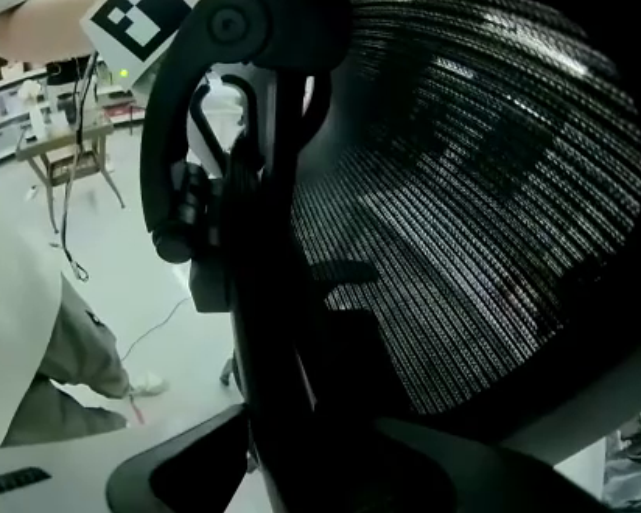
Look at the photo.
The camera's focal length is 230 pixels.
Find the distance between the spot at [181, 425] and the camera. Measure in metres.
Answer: 0.711
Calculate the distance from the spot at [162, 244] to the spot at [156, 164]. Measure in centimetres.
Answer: 6.3
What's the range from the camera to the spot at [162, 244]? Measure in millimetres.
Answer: 164
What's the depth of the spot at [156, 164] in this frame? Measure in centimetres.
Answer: 14.6
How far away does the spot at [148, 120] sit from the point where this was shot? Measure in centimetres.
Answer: 12.8
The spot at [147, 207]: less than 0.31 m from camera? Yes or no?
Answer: Yes.
